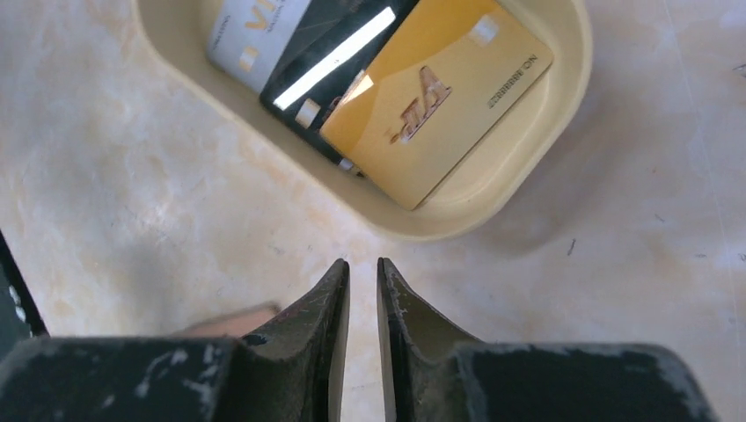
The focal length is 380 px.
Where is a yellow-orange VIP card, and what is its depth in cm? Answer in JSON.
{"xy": [462, 59], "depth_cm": 15.2}
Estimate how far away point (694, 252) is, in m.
0.14
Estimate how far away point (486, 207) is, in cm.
15.0
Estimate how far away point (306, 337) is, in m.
0.07
